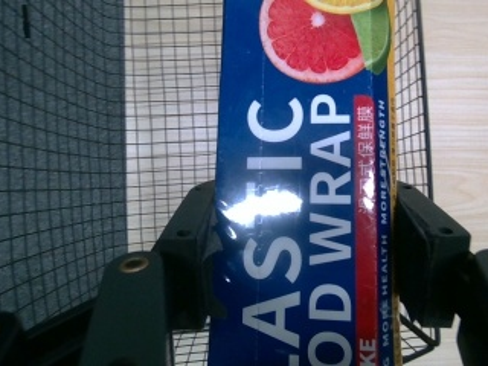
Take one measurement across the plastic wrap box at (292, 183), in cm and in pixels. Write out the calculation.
Actual span ≈ 4.5 cm
Endpoints: (215, 183), (394, 183)
Span in pixels = 394 - 215 = 179 px
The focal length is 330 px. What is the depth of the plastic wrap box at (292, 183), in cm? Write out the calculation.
Distance = focal length · actual span / span in pixels = 330 · 4.5 / 179 = 8.3 cm
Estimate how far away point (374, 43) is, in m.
0.085
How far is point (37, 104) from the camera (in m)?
0.845
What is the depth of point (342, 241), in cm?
8.1
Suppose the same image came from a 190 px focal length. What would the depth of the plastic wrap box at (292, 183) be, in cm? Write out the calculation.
Distance = focal length · actual span / span in pixels = 190 · 4.5 / 179 = 4.8 cm
